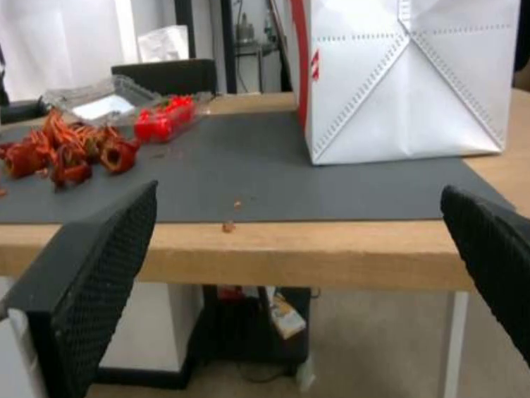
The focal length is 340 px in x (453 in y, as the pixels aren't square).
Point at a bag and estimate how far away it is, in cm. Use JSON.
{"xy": [409, 49], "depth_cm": 32.4}
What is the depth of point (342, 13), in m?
0.32
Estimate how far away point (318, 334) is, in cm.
132.9
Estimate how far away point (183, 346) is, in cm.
117.6
